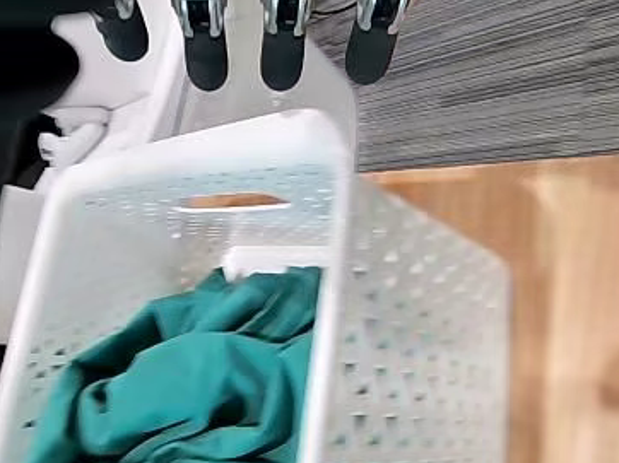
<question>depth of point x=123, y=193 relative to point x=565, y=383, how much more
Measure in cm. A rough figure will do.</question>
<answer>8</answer>
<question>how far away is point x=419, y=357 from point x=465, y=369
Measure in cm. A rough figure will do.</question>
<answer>4</answer>
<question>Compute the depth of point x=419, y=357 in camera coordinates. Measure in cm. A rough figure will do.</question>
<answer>21</answer>
